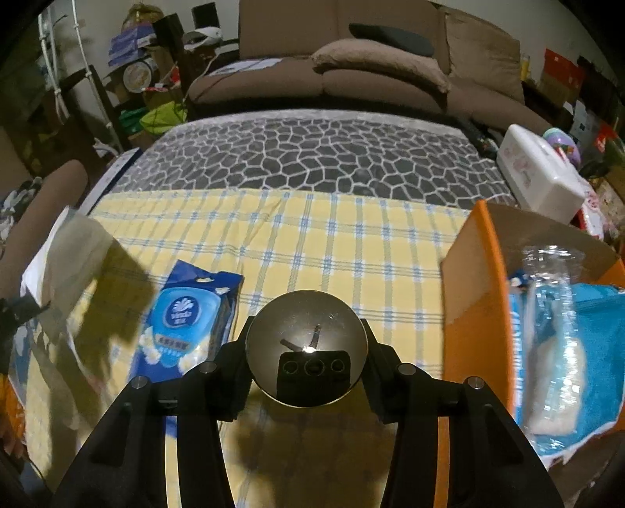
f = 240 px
Tell me if the round shiny metal ball is farther away than the point at (352, 59). Answer yes or no.
no
Tell which is farther away: the brown sofa at (351, 74) or the point at (233, 413).
the brown sofa at (351, 74)
Is an orange cardboard box in the frame? Answer yes or no.
yes
Can you tell how far the point at (318, 81) is from the camera?
about 0.730 m
